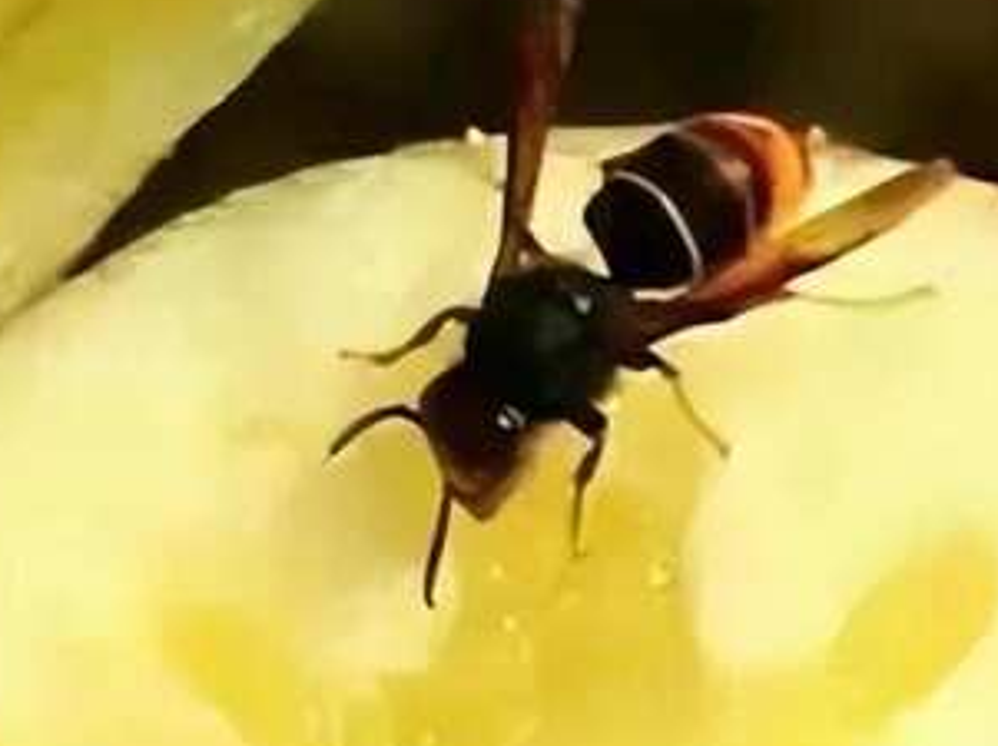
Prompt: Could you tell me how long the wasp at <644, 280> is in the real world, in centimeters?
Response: around 2.3 centimeters

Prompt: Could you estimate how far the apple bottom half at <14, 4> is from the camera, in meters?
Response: around 0.267 meters

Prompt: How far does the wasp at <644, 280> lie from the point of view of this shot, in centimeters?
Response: around 26.1 centimeters

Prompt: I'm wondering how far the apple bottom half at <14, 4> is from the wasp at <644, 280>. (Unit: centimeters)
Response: around 2.9 centimeters

